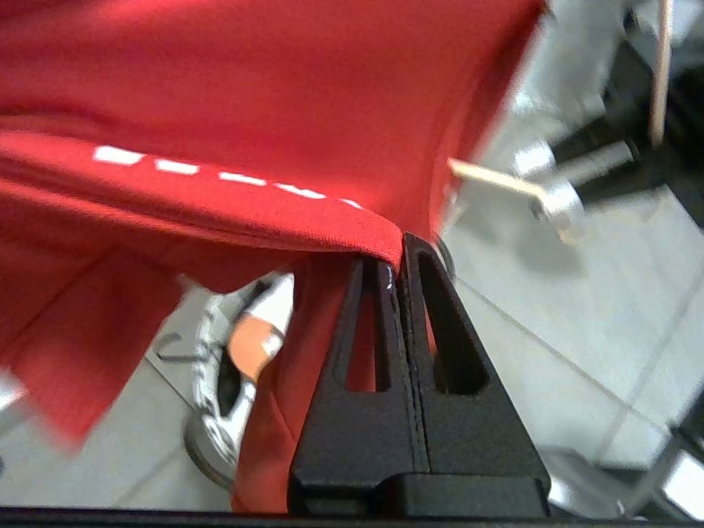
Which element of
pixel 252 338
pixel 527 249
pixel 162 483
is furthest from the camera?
pixel 527 249

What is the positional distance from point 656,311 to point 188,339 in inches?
41.62

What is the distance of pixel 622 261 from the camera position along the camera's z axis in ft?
3.89

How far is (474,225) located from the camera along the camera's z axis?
122.2 centimetres

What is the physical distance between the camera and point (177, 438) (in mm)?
901

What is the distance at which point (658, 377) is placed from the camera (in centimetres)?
102.1

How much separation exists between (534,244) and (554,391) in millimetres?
378

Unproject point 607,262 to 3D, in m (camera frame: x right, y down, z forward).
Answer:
(0.632, -0.003, 1.179)

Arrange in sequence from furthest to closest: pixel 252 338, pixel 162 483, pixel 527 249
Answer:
1. pixel 527 249
2. pixel 162 483
3. pixel 252 338

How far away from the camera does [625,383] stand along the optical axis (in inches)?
39.75

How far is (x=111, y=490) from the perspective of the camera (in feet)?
2.77

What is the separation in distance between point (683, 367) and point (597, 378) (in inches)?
8.06

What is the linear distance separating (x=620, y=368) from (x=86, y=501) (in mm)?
1084

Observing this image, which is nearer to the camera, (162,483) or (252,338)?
(252,338)

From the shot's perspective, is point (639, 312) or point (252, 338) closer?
point (252, 338)

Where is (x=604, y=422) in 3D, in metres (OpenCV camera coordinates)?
(0.513, 0.323, 0.963)

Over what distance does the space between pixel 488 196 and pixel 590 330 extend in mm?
426

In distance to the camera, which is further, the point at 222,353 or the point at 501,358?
the point at 501,358

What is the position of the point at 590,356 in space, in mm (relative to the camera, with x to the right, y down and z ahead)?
(523, 202, 1042)

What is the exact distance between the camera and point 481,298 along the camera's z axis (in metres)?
1.11

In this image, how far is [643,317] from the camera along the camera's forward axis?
1099mm

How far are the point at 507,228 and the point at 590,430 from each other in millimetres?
511

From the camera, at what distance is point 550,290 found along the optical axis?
44.43 inches
